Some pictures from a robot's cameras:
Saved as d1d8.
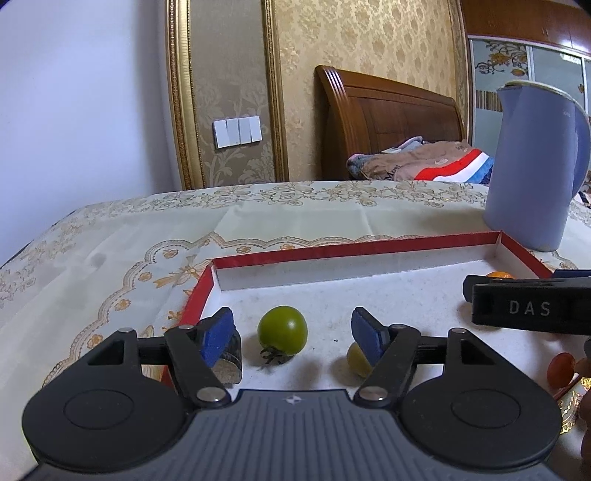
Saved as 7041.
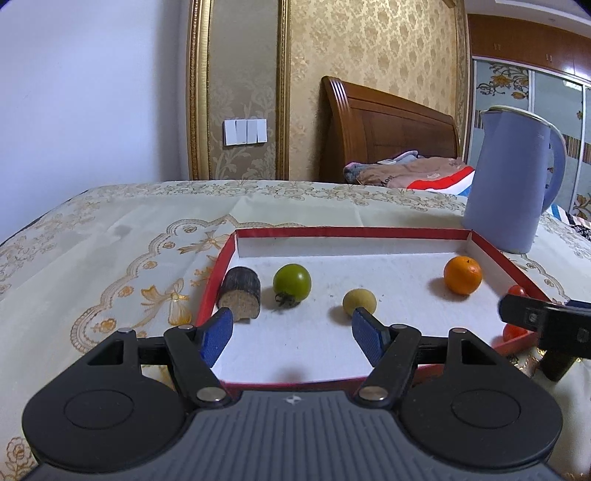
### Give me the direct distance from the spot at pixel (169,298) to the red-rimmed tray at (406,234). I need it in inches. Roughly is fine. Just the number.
11

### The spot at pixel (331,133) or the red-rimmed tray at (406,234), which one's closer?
red-rimmed tray at (406,234)

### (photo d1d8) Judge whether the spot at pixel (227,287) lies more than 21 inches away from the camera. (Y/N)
N.

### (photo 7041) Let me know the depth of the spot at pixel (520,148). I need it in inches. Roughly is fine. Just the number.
12

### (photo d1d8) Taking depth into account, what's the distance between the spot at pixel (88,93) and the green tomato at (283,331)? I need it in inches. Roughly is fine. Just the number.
35

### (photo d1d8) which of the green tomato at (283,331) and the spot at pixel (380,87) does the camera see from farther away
spot at pixel (380,87)

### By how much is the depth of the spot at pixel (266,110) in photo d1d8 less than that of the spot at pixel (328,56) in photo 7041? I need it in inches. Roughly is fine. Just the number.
7

